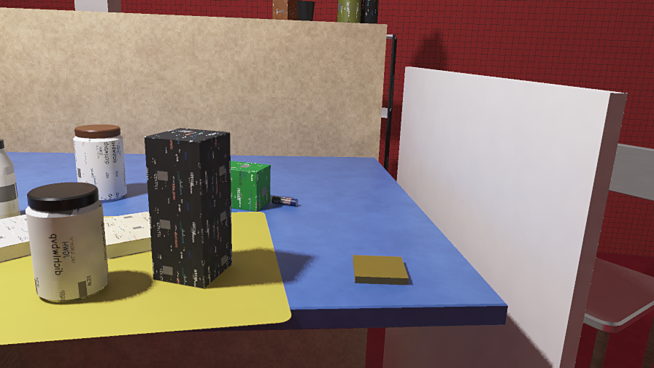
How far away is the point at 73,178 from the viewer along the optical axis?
3.493ft

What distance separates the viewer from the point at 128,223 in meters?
0.746

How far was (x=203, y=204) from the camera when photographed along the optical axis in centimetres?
57.3

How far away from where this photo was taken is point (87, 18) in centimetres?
122.9

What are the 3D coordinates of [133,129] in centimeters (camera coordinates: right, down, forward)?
(-52.3, -14.7, 131.2)

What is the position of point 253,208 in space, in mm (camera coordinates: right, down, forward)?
(-134, 45, 891)

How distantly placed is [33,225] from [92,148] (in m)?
0.380

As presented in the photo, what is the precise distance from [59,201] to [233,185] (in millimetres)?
387

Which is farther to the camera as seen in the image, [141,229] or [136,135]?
[136,135]

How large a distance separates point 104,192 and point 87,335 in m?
0.465

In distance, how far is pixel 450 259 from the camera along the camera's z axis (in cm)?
71.2

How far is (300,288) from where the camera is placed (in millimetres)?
610

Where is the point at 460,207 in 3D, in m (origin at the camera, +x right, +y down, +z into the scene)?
(0.259, 0.046, 0.938)

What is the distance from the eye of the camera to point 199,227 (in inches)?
22.72

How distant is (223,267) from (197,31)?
2.707 feet

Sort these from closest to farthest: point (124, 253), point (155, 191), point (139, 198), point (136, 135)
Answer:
point (155, 191)
point (124, 253)
point (139, 198)
point (136, 135)

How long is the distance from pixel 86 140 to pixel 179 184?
40.8cm

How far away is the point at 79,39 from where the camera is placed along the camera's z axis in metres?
1.240

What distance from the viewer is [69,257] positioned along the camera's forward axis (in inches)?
21.19

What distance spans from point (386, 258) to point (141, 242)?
34.8 centimetres

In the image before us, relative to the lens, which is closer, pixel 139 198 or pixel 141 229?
pixel 141 229

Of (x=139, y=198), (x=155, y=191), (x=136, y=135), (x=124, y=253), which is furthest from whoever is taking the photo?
(x=136, y=135)
